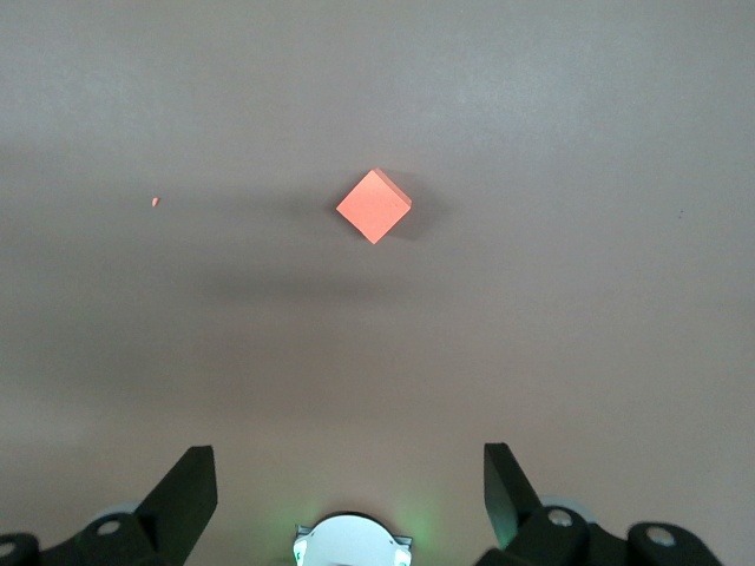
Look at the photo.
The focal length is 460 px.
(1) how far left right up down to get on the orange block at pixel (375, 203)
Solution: Right: 0.9 centimeters and up: 10.9 centimeters
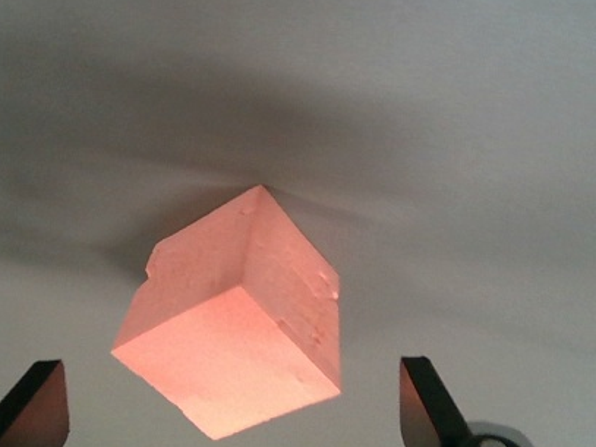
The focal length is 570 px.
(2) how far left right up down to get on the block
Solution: Left: 0.3 centimeters and up: 0.1 centimeters
